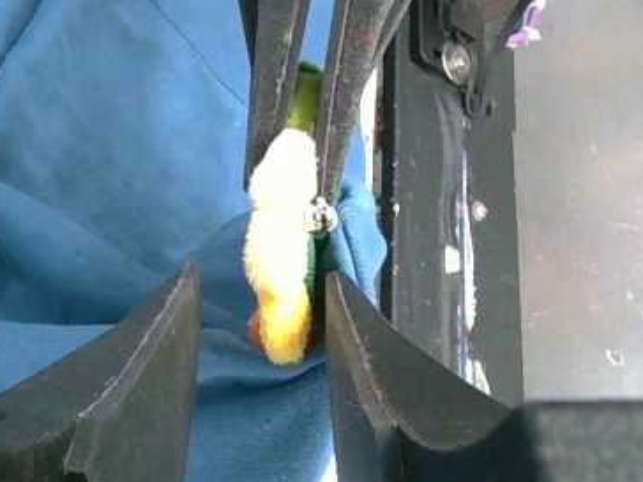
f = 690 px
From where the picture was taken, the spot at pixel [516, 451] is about four centimetres away.
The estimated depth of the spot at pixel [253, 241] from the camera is fourteen centimetres.
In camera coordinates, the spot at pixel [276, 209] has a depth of fourteen centimetres.
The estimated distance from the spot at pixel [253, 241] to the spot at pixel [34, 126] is fifteen centimetres.
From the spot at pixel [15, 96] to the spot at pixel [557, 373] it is forty centimetres.
